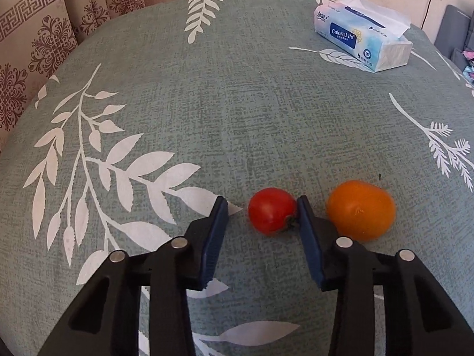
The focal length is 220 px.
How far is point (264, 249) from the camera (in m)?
0.113
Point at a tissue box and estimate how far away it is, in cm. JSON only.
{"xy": [344, 26], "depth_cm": 23.3}
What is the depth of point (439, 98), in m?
0.215
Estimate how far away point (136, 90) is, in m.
0.191
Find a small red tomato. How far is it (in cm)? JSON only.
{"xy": [272, 205], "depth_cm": 11.0}
